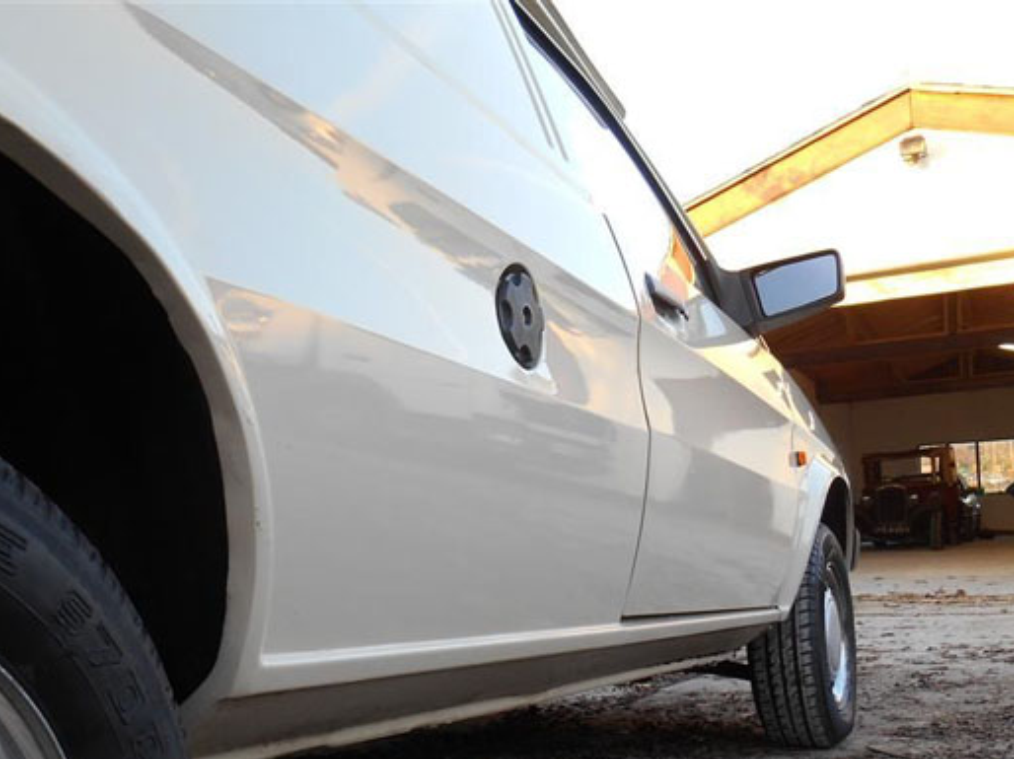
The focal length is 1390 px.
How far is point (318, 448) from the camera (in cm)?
139.1
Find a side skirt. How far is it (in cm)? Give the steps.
Position in the image: (433, 696)
Opposite edges: (192, 744), (768, 621)
Span in pixels = √((768 − 192)² + (744 − 621)²) = 589 px
Actual span ≈ 67.0 cm
Depth = focal length × actual span / span in pixels = 1390 × 67.0 / 589 = 158.1 cm
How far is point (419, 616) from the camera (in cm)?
151.8
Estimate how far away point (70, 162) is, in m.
1.230
